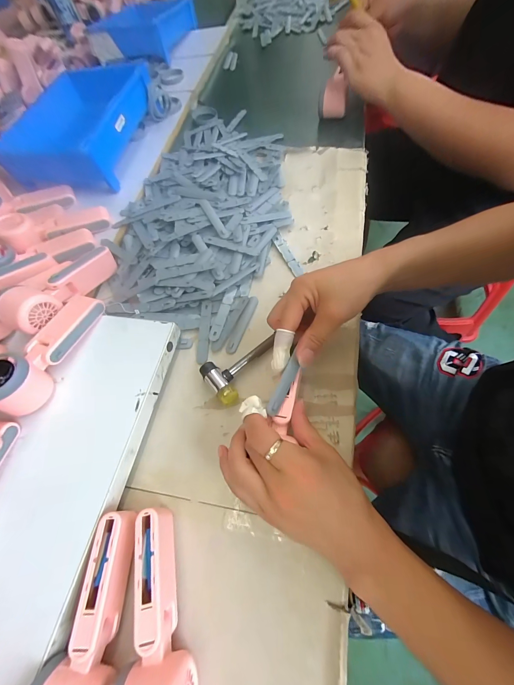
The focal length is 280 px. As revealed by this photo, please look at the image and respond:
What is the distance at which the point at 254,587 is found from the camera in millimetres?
256

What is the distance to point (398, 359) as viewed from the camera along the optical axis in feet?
1.66

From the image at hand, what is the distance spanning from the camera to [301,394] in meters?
0.34

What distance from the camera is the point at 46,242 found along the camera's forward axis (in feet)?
1.54

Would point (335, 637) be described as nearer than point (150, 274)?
Yes

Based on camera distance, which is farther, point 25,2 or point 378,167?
point 25,2

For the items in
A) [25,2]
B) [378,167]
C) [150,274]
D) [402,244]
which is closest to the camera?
[402,244]

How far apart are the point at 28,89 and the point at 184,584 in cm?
113.9

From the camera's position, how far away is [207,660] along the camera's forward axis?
241 millimetres

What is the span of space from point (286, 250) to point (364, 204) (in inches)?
6.43

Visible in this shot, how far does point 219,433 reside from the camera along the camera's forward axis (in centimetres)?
33.0

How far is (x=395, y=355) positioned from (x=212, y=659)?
482mm

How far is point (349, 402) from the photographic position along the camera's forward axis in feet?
1.06

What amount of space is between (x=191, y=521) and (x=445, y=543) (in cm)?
33.2

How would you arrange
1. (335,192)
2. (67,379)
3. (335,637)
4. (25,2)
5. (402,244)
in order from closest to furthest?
(335,637), (402,244), (67,379), (335,192), (25,2)

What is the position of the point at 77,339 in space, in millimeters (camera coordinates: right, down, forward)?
(-231, -4, 367)

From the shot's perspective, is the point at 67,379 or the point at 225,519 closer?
the point at 225,519

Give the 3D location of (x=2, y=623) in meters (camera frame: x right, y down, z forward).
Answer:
(-0.227, 0.253, 0.247)

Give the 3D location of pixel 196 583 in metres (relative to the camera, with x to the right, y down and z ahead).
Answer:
(-0.060, 0.242, 0.269)

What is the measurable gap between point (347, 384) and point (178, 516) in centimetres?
24.4

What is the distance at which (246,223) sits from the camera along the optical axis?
1.496 ft

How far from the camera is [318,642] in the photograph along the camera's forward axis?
22.5cm

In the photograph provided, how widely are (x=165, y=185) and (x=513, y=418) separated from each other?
0.65 metres
